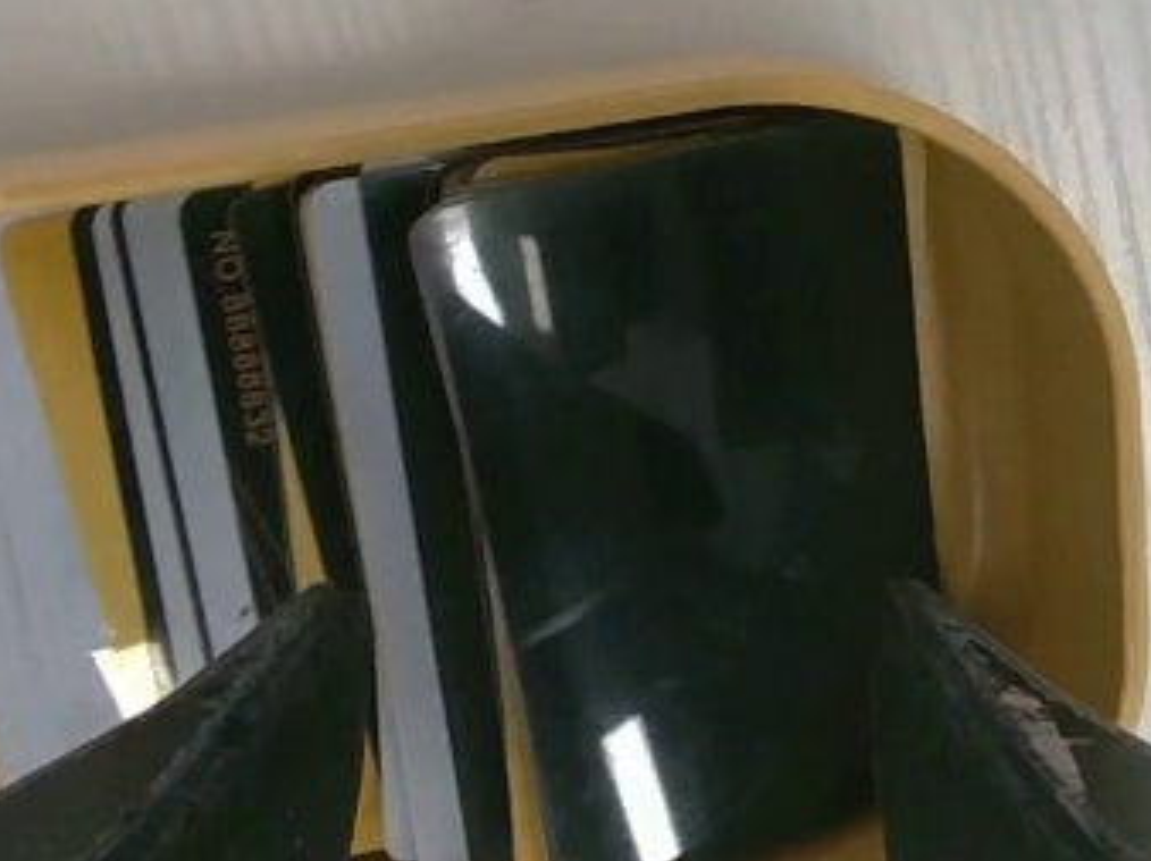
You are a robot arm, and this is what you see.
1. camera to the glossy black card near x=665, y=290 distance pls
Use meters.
Approx. 0.155 meters
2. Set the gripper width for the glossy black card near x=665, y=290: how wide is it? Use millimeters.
Approx. 50 millimeters
